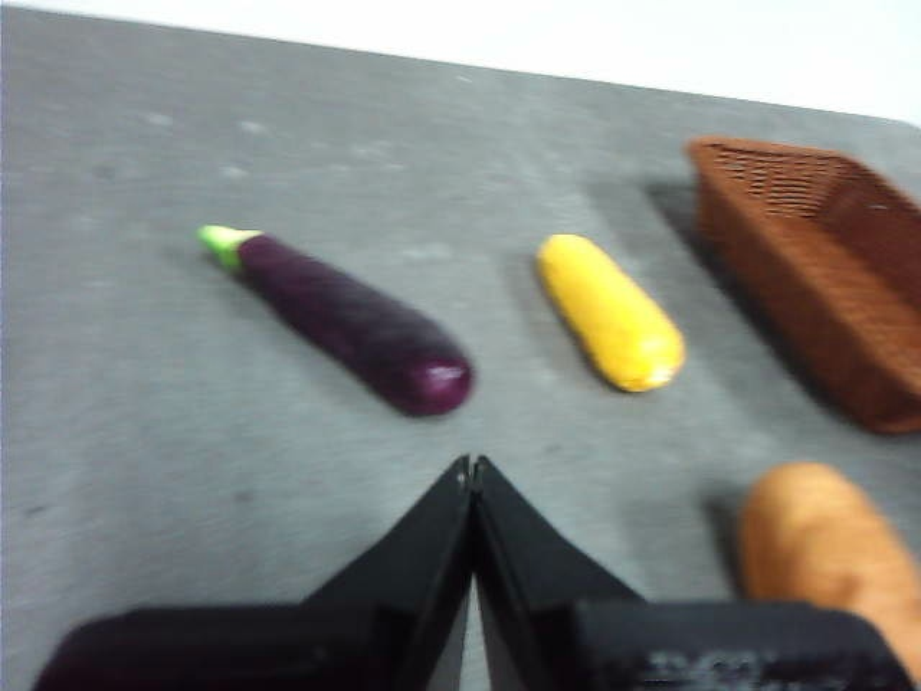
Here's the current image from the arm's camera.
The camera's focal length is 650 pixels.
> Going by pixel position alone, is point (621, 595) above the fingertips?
No.
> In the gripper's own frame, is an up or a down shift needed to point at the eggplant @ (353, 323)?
Down.
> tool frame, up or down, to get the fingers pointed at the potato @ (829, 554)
Down.
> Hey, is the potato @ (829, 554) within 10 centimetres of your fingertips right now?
No.
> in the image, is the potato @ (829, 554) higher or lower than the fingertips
Lower.
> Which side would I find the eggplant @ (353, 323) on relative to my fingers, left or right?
Left.
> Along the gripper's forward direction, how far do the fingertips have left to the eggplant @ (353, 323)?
Approximately 188 millimetres.
